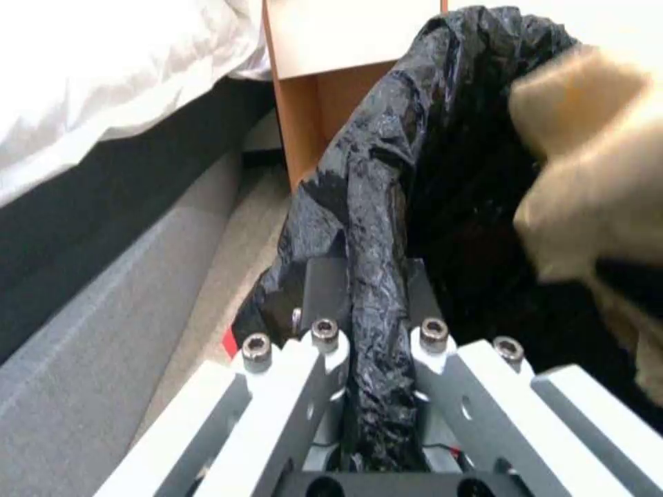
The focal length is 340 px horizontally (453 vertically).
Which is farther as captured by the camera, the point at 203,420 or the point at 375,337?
the point at 375,337

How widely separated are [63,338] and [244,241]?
19.23 inches

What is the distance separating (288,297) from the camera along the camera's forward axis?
0.460 feet

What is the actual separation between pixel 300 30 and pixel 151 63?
0.352 metres

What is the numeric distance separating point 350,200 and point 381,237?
16mm

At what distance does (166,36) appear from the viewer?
1.584ft

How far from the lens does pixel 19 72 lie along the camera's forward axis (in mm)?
308

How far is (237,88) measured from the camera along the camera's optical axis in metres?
0.749

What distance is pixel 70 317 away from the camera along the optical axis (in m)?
0.403

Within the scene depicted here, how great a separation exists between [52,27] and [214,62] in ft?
0.909

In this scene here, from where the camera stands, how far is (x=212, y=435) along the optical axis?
7.5 centimetres

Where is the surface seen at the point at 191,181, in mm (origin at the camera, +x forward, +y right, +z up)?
(641, -272, 98)

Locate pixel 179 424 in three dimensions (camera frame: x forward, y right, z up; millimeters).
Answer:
(72, -33, -28)

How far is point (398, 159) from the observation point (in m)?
0.125

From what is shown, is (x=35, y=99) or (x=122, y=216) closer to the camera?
(x=35, y=99)

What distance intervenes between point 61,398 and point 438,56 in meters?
0.463

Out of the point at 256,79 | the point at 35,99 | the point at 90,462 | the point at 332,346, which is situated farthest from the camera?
the point at 256,79

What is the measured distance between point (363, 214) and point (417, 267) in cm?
2.6

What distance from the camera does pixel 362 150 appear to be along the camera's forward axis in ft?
0.413

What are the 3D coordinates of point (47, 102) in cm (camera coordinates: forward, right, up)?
(33.1, -28.5, 11.0)

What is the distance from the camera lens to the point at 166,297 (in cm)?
58.1

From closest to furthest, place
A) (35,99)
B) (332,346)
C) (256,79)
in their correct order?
(332,346)
(35,99)
(256,79)

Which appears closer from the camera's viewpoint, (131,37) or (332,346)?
(332,346)
